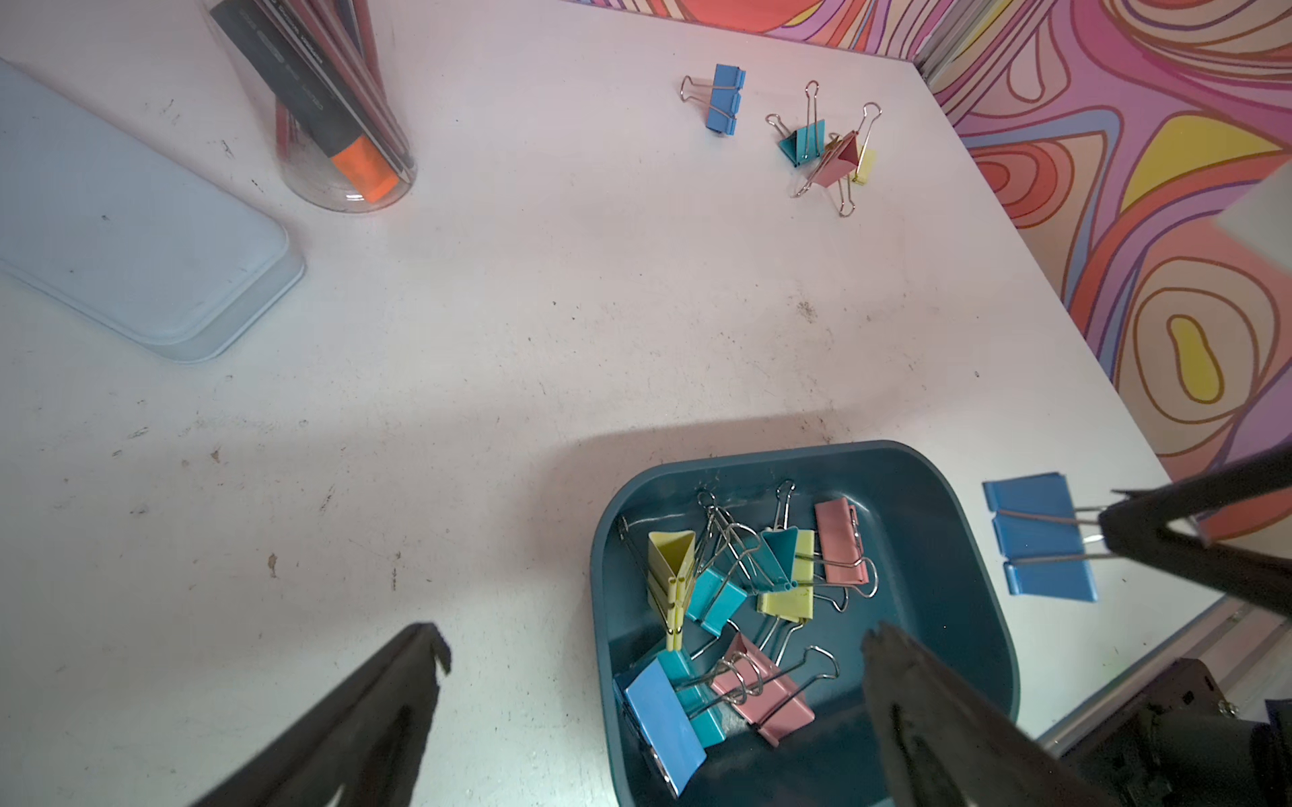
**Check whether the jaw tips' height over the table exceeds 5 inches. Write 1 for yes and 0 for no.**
1

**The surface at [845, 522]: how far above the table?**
1.1 inches

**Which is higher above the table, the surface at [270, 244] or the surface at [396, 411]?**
The surface at [270, 244]

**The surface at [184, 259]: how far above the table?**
1.2 inches

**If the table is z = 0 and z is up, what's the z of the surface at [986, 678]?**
1.9 inches

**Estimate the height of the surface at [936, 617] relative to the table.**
0.9 inches

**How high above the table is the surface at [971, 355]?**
0.0 inches

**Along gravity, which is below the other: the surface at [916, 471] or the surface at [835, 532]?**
The surface at [835, 532]

